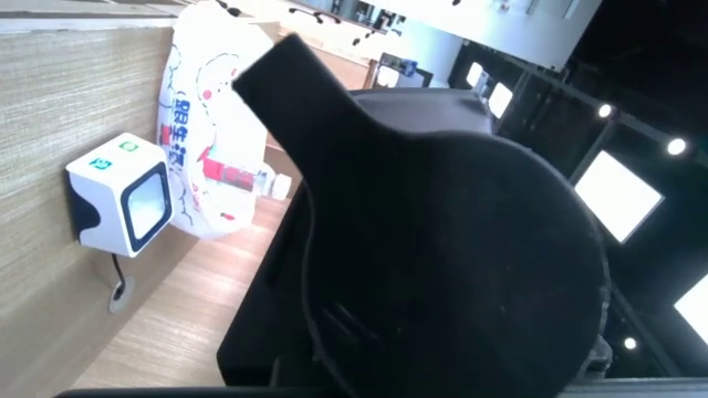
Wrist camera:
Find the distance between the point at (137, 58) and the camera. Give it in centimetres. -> Approx. 40.9 cm.
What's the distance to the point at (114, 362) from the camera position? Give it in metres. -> Approx. 0.541 m.
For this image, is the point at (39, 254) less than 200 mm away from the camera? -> No.
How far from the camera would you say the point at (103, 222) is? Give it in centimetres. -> Approx. 38.5 cm.
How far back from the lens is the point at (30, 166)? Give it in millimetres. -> Approx. 319 mm.
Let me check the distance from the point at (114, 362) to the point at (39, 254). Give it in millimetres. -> Approx. 263 mm.
